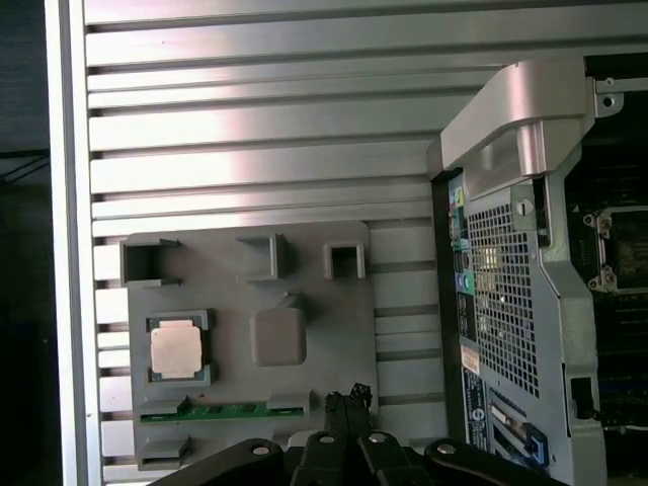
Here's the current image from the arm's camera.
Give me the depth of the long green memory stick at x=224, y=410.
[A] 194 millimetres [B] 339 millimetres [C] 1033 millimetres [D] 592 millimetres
B
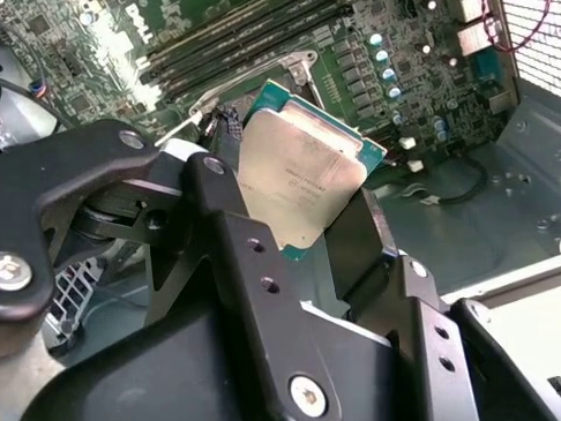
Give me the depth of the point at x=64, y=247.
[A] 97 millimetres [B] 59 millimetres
A
